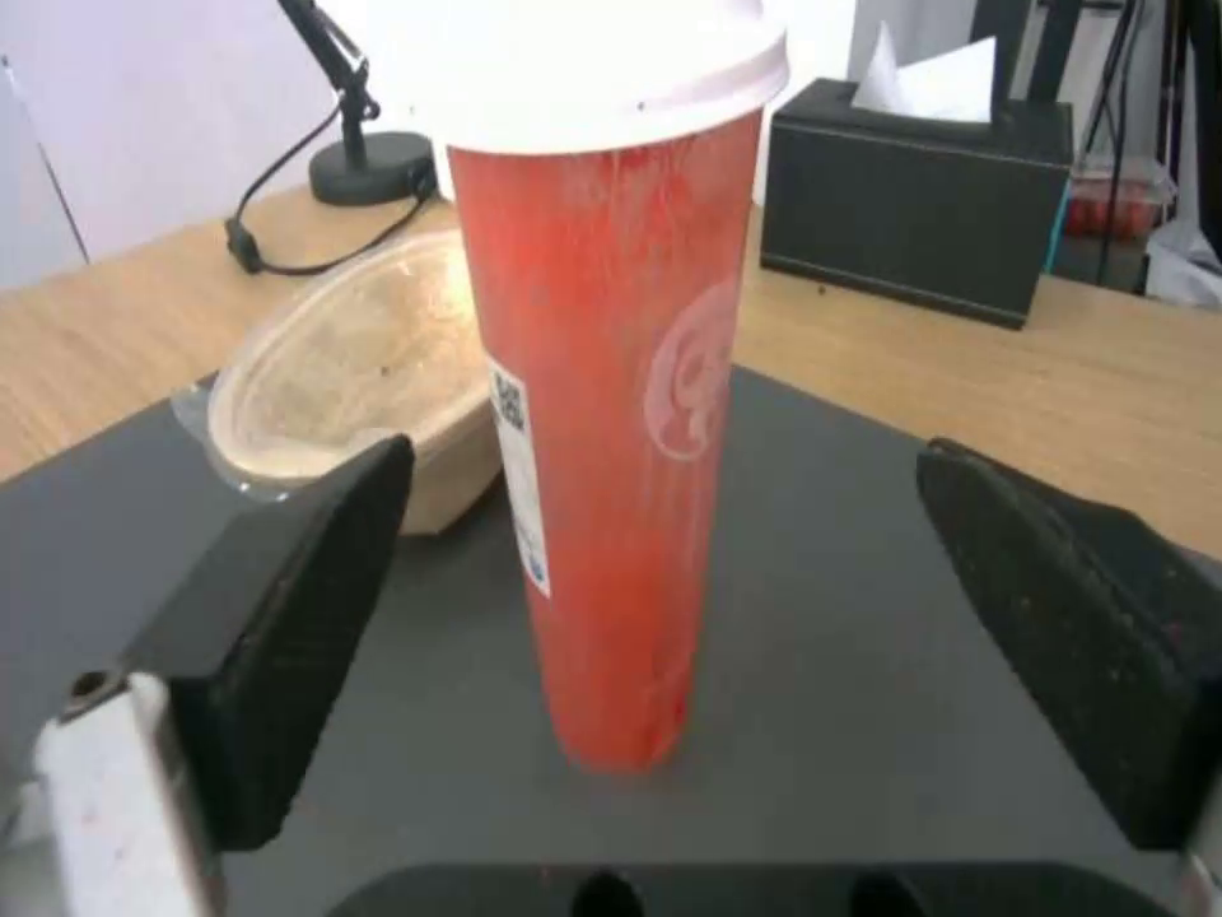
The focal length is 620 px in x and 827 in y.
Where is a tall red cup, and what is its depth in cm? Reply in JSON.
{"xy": [605, 256], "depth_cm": 13.1}
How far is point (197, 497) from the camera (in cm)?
34.5
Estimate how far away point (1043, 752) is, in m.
0.23
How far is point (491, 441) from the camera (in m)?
0.29
